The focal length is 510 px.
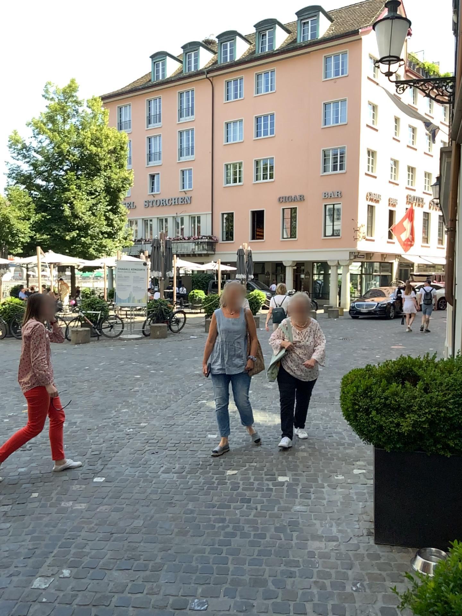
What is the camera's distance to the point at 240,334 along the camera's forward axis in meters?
4.81

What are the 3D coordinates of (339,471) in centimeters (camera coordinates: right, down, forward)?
(91, 141, 437)

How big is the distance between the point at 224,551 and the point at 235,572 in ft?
0.80

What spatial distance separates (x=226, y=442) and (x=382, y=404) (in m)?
2.02

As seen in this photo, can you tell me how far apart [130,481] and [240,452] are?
1.14 m

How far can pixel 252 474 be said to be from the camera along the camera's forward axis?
434cm

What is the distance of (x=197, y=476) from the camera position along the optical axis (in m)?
4.29

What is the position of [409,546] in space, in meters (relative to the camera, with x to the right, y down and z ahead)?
(1.06, 1.44, 3.09)

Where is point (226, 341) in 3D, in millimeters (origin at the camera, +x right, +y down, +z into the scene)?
(-54, 334, 4836)

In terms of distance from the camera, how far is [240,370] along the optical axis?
16.1 feet

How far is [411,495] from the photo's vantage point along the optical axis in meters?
3.12

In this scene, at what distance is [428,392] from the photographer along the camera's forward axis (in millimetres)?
3029

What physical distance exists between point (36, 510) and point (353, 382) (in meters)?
2.43

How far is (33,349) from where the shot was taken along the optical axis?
434 centimetres

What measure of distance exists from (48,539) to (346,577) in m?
1.86

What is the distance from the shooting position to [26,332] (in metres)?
4.32

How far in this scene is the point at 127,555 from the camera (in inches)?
120
